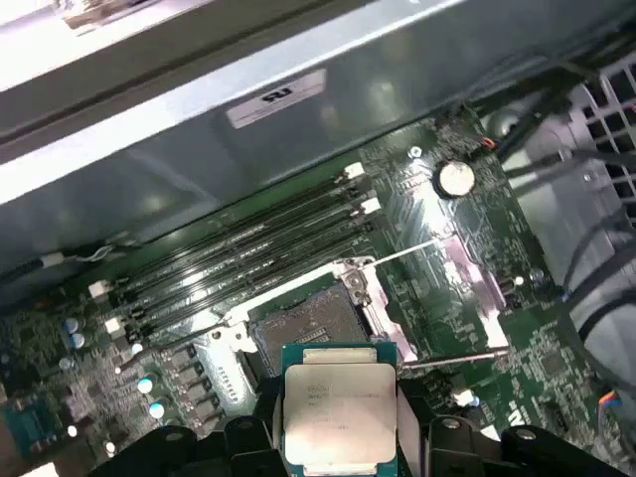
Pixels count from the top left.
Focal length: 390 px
Operator: Of pixel (171, 445) and pixel (471, 21), which lies nearer to the camera?
Robot: Pixel (171, 445)
Operator: Which has the larger depth value, pixel (256, 15) or pixel (618, 387)?
Robot: Pixel (618, 387)
Operator: Along the viewing direction, how far away is pixel (208, 330)?
Robot: 22.2 centimeters
Operator: What's the range from the camera to pixel (253, 203)?
Robot: 22.5 centimeters
Operator: What depth would a depth sensor at the camera report for pixel (556, 160)?
Robot: 24.8 centimeters
Operator: Find the distance between pixel (471, 21) and pixel (208, 330).
Robot: 19.1 centimeters
